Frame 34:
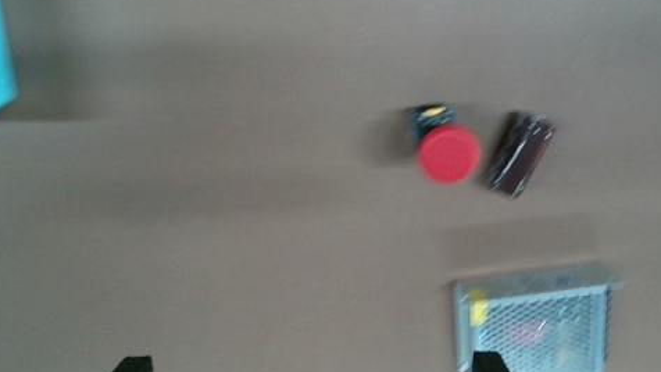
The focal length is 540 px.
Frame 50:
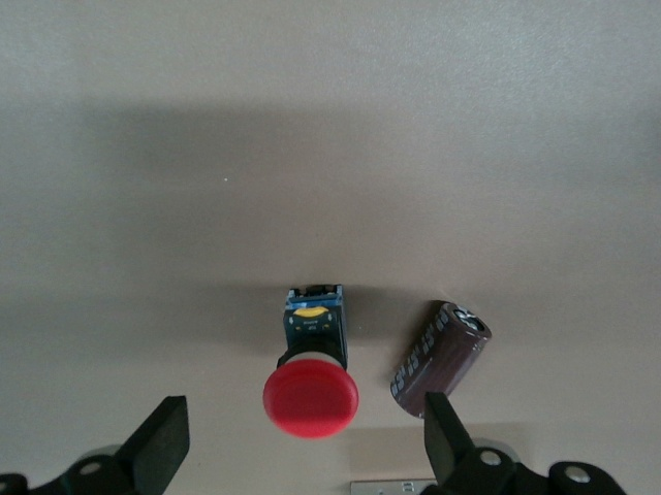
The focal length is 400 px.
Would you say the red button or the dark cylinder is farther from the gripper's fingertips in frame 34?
the dark cylinder
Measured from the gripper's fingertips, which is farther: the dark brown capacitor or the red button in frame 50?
the dark brown capacitor
